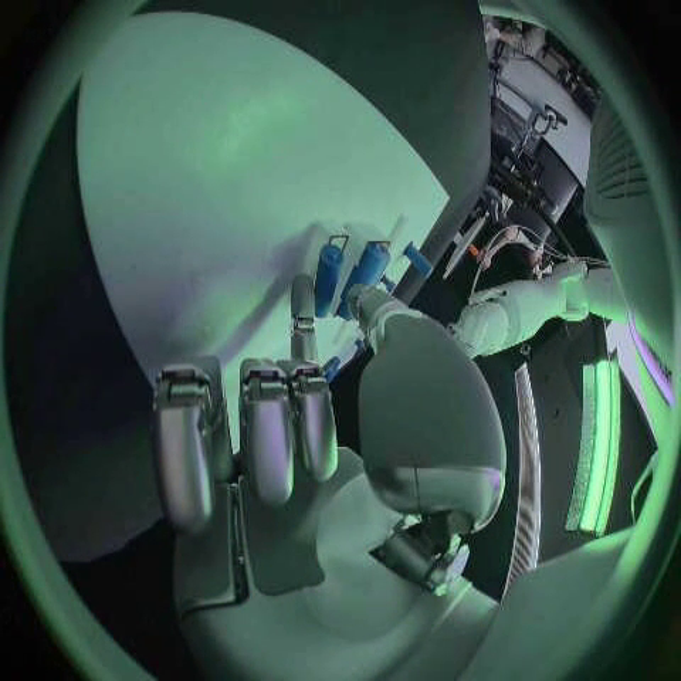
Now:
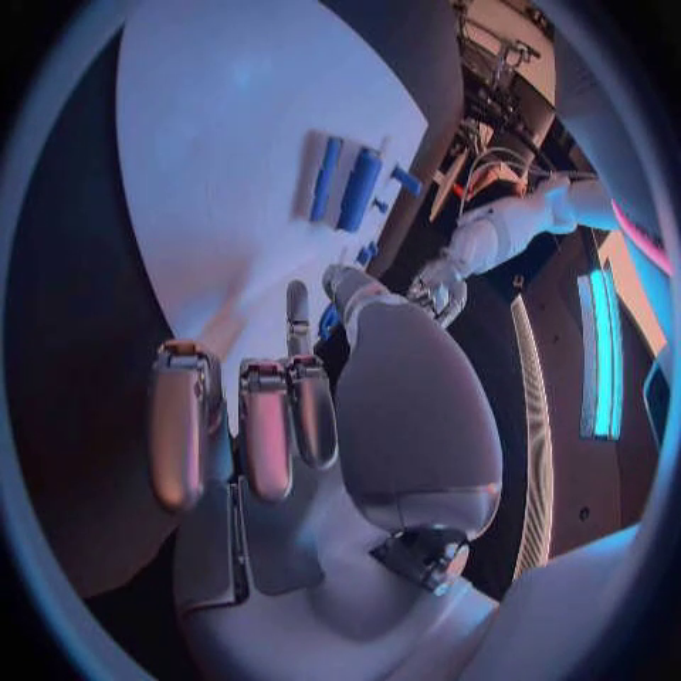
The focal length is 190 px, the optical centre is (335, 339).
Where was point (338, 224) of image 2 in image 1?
[336, 312]
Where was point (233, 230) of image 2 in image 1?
[225, 320]
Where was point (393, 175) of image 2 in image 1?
[404, 253]
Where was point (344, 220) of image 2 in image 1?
[342, 309]
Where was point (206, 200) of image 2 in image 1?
[196, 298]
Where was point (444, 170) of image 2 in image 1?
[463, 232]
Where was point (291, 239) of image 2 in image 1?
[287, 320]
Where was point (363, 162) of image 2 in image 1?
[369, 257]
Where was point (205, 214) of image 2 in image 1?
[195, 310]
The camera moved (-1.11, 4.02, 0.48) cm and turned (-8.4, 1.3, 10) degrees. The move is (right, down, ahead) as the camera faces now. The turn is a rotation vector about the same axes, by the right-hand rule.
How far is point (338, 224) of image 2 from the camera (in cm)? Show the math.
Match in image 1: (336, 312)
Lens distortion: too large to triangulate
Depth: about 16.6 cm
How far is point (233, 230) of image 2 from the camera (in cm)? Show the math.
Match in image 1: (225, 320)
Lens distortion: too large to triangulate
Depth: about 9.8 cm
